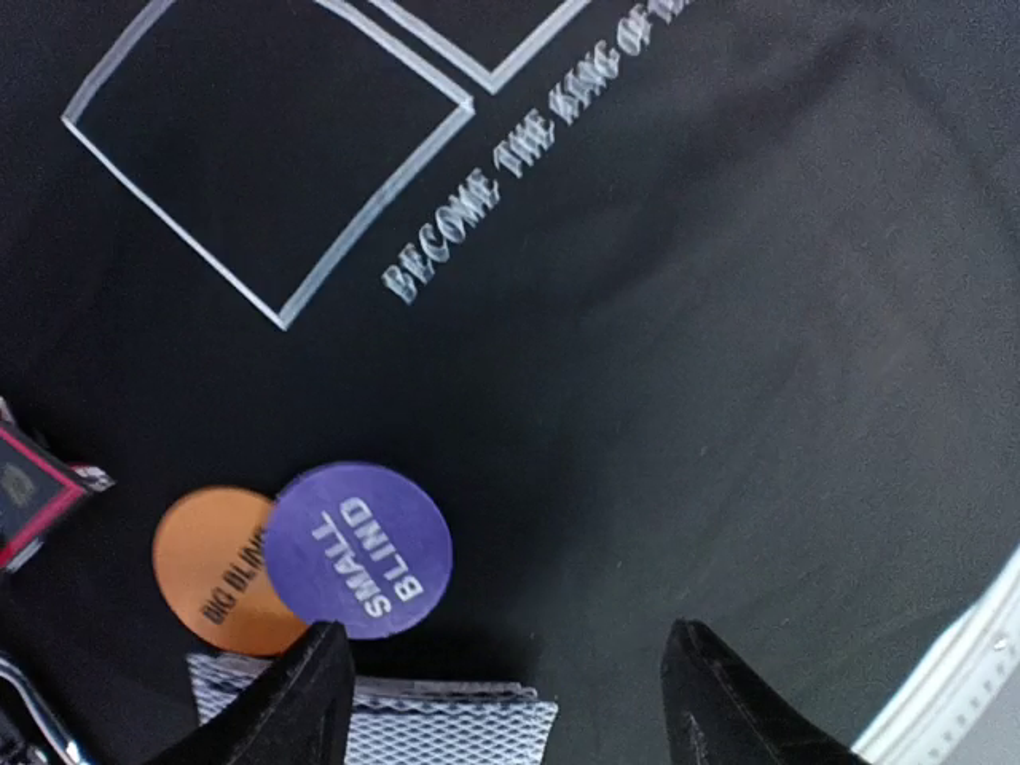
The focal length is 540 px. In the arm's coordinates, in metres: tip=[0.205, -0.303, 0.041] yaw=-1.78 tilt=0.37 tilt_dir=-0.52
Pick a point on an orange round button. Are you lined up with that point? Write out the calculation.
Orange round button: pixel (207, 549)
Going straight down, the gripper lands at: (491, 569)
Gap right in the image ≈ -0.073 m
Gap up in the image ≈ 0.006 m
Image right, in the arm's axes = (cos(yaw), sin(yaw)) = (cos(-1.78), sin(-1.78)) = (-0.208, -0.978)
Image up, in the arm's axes = (-sin(yaw), cos(yaw)) = (0.978, -0.208)
Move = gap right × image right + gap up × image up = -0.073 × (-0.208, -0.978) + 0.006 × (0.978, -0.208) = (0.021, 0.070) m
Goal = tip + move = (0.205, -0.303) + (0.021, 0.070) = (0.226, -0.233) m
Length of the move = √(0.021² + 0.070²) = 0.073 m
Lined up (within 0.02 m)? 0.073 ≥ 0.02, so no
